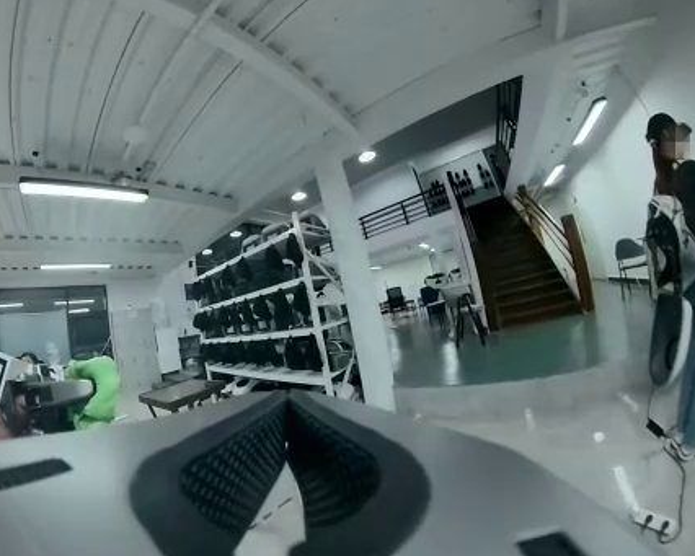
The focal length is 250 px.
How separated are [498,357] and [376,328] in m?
1.388

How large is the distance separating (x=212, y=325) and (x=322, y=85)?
2.845m

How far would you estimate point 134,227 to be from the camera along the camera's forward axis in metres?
2.851

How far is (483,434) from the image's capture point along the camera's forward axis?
67.31 inches

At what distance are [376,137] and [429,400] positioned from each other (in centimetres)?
248.8

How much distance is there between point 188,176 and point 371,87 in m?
2.158

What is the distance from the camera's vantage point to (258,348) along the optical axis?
226.8 cm

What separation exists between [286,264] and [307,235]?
39.5cm

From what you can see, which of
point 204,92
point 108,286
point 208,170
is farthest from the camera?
point 108,286

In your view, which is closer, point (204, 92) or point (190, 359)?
point (204, 92)

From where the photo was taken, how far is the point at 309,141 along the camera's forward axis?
95.89 inches

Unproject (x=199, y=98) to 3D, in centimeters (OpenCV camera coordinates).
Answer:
(-107.0, -141.5, 140.3)

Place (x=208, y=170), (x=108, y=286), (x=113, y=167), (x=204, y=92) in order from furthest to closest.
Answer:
1. (x=108, y=286)
2. (x=208, y=170)
3. (x=113, y=167)
4. (x=204, y=92)

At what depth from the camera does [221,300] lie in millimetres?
2760

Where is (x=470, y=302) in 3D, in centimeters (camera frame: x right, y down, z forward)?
(162.4, 31.9, 320.4)

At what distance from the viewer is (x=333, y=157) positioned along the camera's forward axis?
243.3 centimetres

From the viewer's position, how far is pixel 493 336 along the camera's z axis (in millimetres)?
3229

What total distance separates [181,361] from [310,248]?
183.23 inches

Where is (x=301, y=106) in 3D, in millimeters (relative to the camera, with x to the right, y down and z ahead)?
(-352, -1540, 1904)

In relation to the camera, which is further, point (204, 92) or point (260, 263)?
point (260, 263)

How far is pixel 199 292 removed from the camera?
2830mm

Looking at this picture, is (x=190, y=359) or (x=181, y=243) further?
(x=190, y=359)

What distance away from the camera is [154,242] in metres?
3.632
